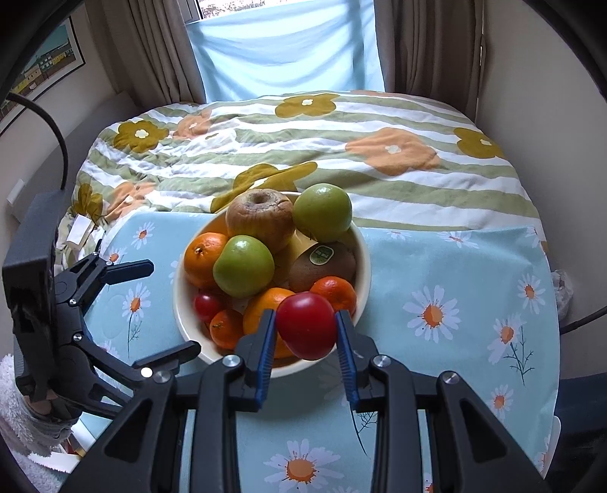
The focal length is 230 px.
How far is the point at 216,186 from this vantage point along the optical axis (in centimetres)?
65.8

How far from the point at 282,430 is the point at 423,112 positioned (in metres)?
1.080

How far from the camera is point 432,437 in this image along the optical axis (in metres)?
0.053

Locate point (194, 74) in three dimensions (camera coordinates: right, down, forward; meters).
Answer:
(-0.694, -1.165, 1.003)

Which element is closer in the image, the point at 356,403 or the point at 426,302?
the point at 356,403

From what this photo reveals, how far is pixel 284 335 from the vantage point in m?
0.113

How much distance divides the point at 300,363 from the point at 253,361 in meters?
0.097

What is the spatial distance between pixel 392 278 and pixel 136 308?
32.6 cm

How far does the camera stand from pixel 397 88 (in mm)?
963

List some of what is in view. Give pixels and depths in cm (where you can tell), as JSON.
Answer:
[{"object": "kiwi", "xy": [323, 265], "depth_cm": 19.8}, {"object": "blue curtain", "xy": [285, 49]}, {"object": "red tomato", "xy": [306, 325], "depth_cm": 10.8}, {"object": "cream bowl", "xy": [366, 265], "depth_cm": 20.0}, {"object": "striped floral duvet", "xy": [341, 151], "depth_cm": 64.8}]

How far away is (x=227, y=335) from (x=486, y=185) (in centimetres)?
69.2

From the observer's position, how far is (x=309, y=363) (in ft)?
0.536

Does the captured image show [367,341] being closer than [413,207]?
Yes

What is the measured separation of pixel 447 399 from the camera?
5.5 cm

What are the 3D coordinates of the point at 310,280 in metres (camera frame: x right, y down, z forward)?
(0.005, 0.018, 0.197)

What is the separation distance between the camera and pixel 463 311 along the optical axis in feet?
0.640

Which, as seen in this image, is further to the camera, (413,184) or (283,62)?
(283,62)

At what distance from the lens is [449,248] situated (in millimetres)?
236
